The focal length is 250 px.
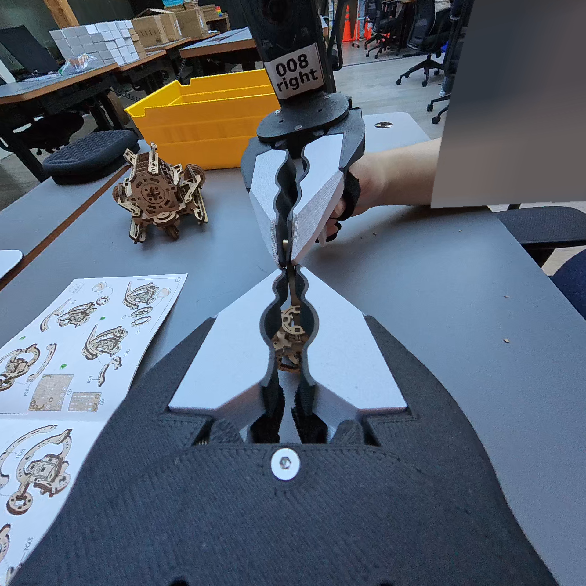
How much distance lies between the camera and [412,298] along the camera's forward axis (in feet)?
0.728

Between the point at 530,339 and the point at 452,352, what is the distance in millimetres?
60

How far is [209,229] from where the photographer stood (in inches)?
12.88

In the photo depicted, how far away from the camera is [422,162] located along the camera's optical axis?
25.3 centimetres

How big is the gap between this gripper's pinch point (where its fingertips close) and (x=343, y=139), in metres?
0.092

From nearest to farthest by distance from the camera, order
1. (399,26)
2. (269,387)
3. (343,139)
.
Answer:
(269,387), (343,139), (399,26)

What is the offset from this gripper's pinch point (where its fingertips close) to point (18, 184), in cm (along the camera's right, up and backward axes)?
(-289.3, 112.7, -244.2)

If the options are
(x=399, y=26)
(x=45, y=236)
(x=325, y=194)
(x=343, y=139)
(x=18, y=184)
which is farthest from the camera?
(x=399, y=26)

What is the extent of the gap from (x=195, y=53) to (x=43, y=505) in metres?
1.773

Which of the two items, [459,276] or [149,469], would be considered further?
[459,276]

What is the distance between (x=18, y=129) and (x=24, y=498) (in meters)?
3.156

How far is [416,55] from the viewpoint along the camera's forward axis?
415.2 cm

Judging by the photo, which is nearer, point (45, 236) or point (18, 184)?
point (45, 236)

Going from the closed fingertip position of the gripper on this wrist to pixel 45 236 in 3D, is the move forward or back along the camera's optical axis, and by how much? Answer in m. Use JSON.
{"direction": "forward", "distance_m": 0.206}

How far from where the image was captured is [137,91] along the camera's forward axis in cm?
327.6

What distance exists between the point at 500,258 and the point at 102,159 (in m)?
0.642

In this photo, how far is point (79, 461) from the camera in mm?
156

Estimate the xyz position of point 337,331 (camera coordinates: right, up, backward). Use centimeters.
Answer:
(1.6, -1.4, -8.8)

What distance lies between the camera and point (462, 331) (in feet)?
0.645

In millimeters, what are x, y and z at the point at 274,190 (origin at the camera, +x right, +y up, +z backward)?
(-12, 63, -151)

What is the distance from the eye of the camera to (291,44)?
16.6 cm

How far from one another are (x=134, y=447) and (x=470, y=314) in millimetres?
238

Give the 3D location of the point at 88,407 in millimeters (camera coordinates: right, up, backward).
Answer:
(-152, -85, -182)

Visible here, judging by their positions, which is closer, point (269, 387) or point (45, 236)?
point (269, 387)

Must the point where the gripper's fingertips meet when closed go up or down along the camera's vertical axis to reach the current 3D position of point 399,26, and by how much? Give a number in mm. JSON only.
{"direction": "up", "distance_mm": 4473}

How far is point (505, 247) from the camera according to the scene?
9.84 inches

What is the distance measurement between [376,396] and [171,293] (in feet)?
0.794
